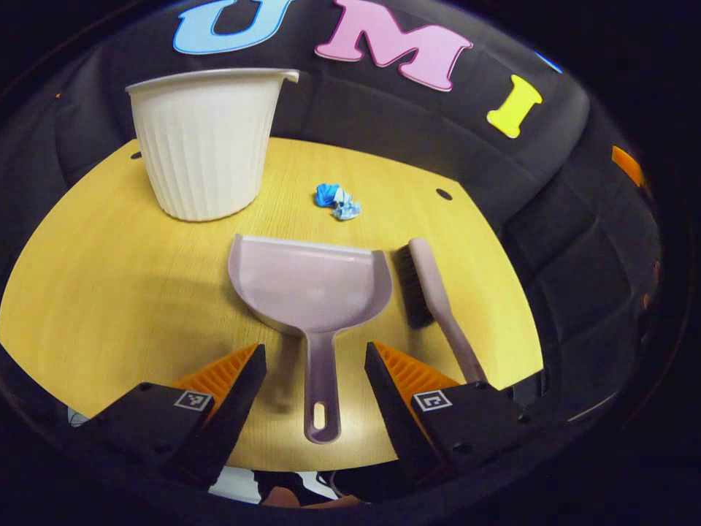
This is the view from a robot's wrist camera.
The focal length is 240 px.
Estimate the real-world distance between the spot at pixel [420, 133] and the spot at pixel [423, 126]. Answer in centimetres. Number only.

2.4

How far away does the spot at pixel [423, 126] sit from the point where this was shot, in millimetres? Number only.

435

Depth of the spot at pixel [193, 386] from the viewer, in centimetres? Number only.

7.8

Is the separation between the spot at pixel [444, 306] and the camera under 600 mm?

yes

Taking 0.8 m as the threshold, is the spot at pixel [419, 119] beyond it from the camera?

no

